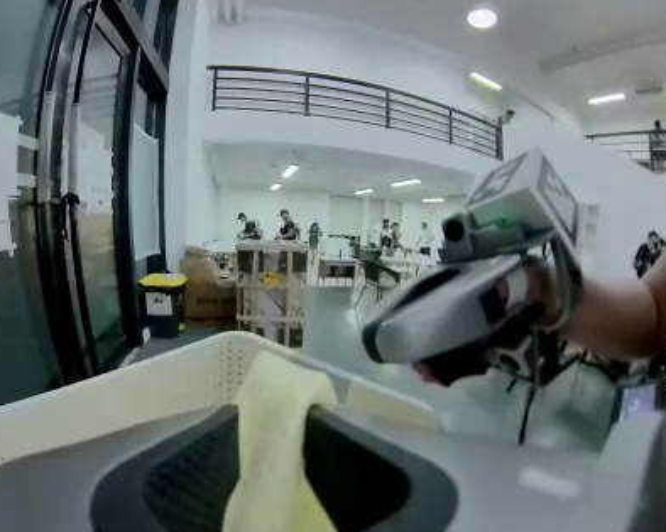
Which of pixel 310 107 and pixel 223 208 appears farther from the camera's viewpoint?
pixel 223 208

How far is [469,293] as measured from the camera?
0.142 meters

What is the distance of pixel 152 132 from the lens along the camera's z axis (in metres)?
2.256

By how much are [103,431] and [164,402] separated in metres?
0.071

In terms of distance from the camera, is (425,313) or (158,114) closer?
(425,313)

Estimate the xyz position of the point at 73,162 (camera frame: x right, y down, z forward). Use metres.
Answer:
(-1.277, -0.571, 0.826)

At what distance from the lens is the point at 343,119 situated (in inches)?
166.93

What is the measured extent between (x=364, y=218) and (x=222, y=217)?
10.110 ft

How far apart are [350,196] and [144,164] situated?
4297 millimetres

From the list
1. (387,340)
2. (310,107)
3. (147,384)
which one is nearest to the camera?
(387,340)

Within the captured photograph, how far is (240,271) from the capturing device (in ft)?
6.255

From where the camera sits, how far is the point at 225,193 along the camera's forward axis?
470.5 cm

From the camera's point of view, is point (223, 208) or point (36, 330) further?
point (223, 208)

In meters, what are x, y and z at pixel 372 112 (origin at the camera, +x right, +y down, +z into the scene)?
(0.835, -2.835, 4.474)

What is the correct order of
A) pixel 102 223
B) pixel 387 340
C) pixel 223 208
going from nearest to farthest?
1. pixel 387 340
2. pixel 102 223
3. pixel 223 208

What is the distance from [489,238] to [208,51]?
509.1 cm

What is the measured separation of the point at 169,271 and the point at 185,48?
2.843 m

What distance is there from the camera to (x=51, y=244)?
72.4 centimetres

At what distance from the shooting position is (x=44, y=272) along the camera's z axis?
69.8 centimetres

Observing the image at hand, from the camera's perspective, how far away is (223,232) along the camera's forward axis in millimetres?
4752

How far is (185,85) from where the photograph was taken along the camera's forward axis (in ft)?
7.654

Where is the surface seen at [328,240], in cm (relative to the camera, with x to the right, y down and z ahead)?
(-7.9, -53.1, 537.5)

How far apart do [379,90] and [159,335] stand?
5381mm
